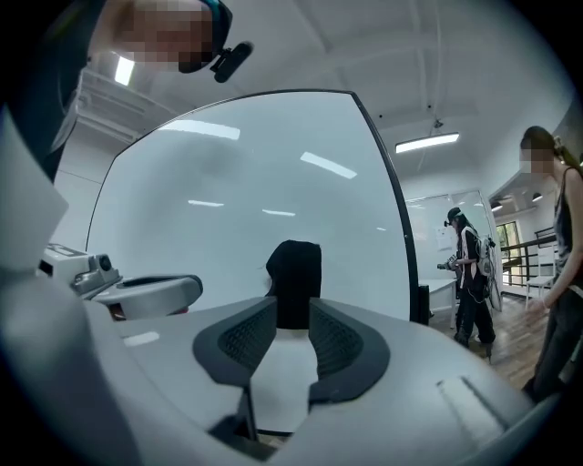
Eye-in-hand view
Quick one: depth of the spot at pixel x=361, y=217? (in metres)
0.221 m
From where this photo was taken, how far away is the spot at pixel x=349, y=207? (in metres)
0.226 m
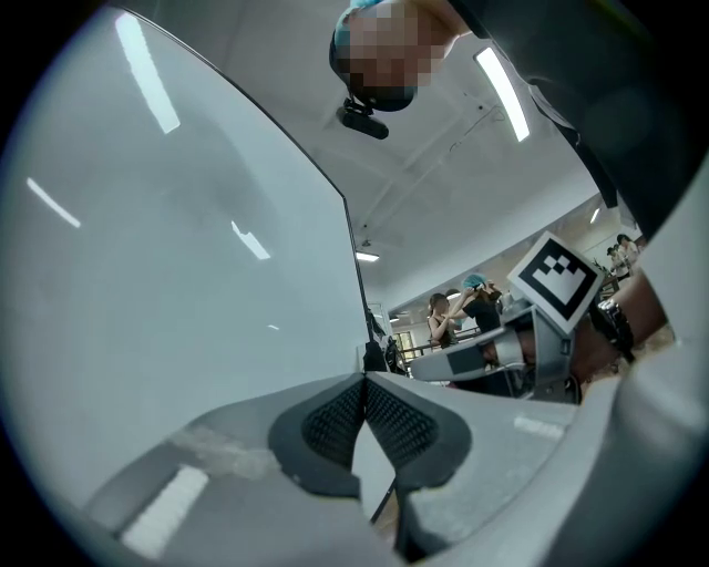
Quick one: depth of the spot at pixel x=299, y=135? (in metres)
1.828 m
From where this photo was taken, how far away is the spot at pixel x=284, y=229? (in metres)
0.248 m
